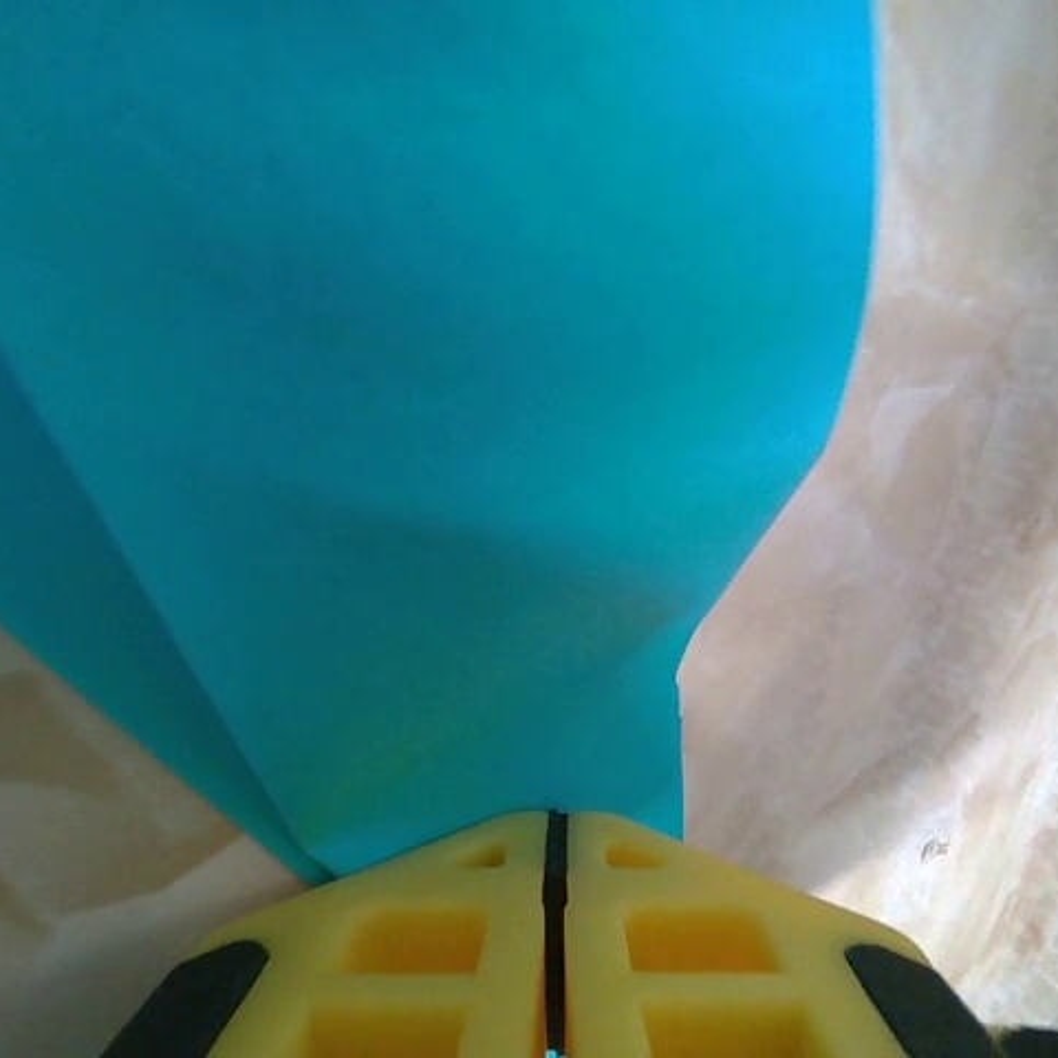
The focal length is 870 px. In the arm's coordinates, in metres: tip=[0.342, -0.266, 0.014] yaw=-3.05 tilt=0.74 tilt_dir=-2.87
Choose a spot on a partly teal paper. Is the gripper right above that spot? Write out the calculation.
Partly teal paper: pixel (422, 325)
Going straight down, the gripper lands at: (544, 845)
Error right in the image ≈ -0.014 m
Error up in the image ≈ 0.057 m
Image right, in the arm's axes = (cos(yaw), sin(yaw)) = (cos(-3.05), sin(-3.05)) = (-0.996, -0.091)
Image up, in the arm's axes = (-sin(yaw), cos(yaw)) = (0.091, -0.996)
Move = error right × image right + error up × image up = -0.014 × (-0.996, -0.091) + 0.057 × (0.091, -0.996) = (0.019, -0.055) m
New position = tip + move = (0.342, -0.266) + (0.019, -0.055) = (0.361, -0.321) m
Length of the move = √(0.019² + (-0.055)²) = 0.058 m
Lined up (within 0.02 m)? 0.058 ≥ 0.02, so no
